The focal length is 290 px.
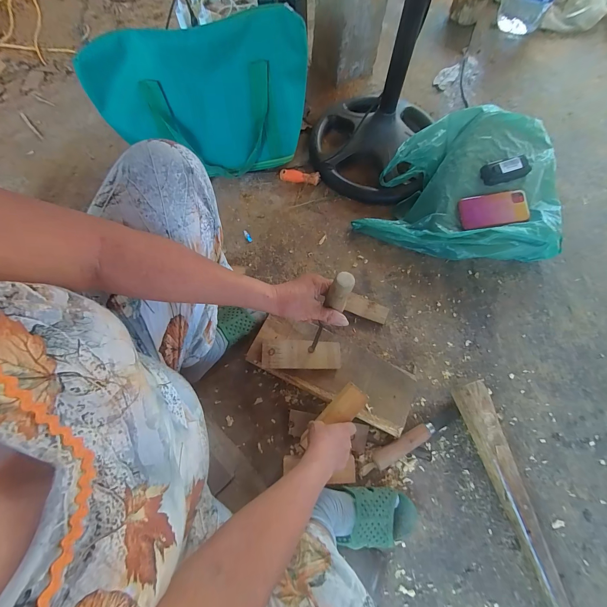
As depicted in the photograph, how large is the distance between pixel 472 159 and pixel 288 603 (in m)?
0.880

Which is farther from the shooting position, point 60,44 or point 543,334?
point 60,44

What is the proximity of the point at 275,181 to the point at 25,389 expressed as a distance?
76.7cm

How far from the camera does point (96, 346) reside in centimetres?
20.7

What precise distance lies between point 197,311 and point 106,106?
22.04 inches

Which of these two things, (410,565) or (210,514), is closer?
(210,514)

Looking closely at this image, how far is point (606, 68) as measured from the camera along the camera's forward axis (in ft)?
3.529

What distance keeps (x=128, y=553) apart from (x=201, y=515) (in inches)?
7.15

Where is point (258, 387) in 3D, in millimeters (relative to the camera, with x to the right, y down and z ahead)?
(-97, 181, 621)

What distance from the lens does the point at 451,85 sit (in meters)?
0.996

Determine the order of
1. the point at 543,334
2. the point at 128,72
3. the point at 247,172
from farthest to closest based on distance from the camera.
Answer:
1. the point at 247,172
2. the point at 543,334
3. the point at 128,72

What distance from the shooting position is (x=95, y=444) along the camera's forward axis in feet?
0.609

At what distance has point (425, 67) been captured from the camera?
1.042 metres

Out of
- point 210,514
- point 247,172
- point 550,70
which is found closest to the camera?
point 210,514

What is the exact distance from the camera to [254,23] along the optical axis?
615mm

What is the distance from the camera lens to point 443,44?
111.4cm

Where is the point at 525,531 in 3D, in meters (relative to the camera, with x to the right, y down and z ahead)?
(0.396, 0.406, 0.511)

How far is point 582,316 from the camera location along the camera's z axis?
2.308 ft

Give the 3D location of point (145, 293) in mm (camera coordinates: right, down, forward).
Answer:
(-174, -11, 316)

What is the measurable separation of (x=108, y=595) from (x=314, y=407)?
0.480 meters

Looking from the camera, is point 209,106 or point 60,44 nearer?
point 209,106

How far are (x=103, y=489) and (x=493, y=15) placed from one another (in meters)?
1.835

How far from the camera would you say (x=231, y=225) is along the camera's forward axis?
76.3 centimetres
